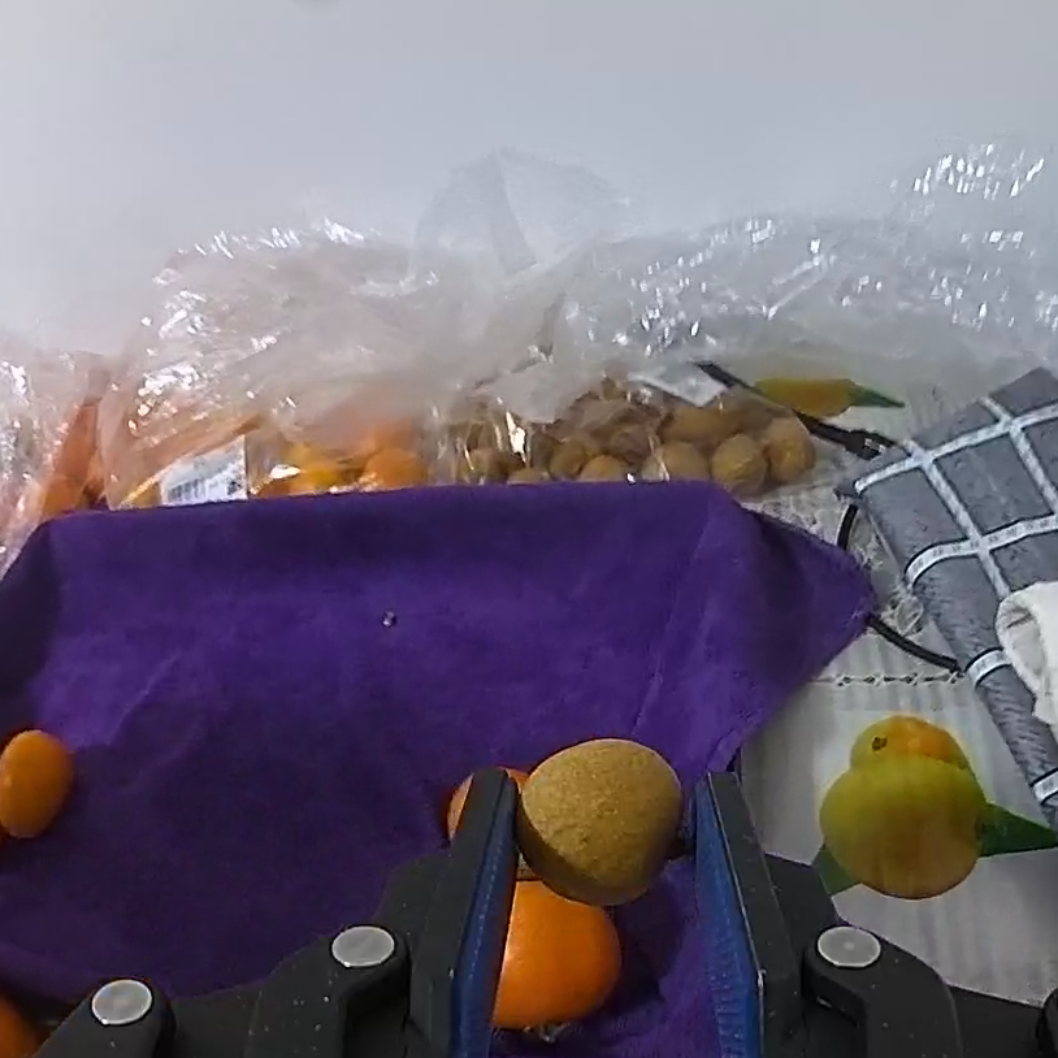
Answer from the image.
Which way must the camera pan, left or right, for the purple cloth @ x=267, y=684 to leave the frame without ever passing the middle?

right

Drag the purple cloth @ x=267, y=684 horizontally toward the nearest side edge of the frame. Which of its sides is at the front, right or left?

left

